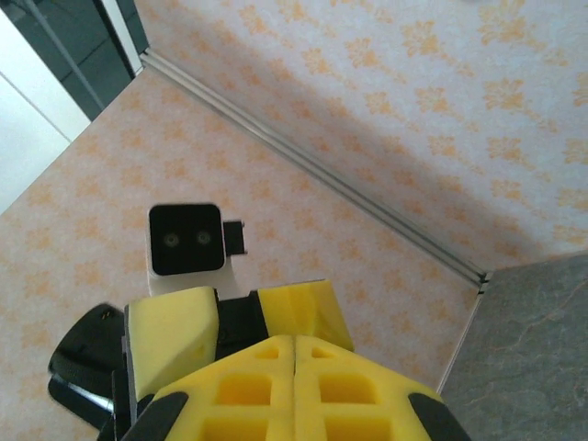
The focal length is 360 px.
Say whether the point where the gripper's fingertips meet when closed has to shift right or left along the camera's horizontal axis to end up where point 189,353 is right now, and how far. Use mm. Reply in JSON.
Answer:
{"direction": "left", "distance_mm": 34}

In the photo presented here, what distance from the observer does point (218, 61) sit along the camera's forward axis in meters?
0.732

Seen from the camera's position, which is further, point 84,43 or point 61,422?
point 84,43

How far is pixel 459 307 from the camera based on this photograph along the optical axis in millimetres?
829

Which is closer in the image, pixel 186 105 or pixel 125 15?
pixel 186 105

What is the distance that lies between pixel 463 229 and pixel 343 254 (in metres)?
0.259

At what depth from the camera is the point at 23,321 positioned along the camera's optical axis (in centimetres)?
68.7

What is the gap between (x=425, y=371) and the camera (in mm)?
780

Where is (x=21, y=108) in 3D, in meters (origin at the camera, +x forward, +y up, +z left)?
(1.983, 0.605, 1.539)

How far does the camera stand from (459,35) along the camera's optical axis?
0.408 meters

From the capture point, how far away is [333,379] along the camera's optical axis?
7.0 centimetres

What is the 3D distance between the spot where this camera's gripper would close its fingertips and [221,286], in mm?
123

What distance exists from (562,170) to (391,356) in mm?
497

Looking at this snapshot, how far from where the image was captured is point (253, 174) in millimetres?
835

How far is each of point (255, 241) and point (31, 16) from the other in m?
2.136

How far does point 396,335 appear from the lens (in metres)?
0.791

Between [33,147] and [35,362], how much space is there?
2.042m

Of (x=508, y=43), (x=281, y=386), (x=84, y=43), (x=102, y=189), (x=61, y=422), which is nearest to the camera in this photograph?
(x=281, y=386)

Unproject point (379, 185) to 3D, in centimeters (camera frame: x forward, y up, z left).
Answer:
(77.9, 7.0, -17.8)

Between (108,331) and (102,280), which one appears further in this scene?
(102,280)

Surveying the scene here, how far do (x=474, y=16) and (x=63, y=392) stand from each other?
1.647 ft

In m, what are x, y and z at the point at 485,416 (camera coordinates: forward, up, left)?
(0.549, -0.307, -0.290)

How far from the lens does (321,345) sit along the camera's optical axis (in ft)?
0.272

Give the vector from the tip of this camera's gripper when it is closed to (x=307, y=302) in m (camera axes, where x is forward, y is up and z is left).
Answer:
(0.043, 0.003, -0.003)

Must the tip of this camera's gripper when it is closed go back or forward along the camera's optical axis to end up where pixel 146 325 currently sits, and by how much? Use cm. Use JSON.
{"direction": "forward", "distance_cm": 2.6}

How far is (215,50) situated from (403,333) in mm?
716

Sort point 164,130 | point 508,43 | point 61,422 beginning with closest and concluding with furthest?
point 508,43 → point 61,422 → point 164,130
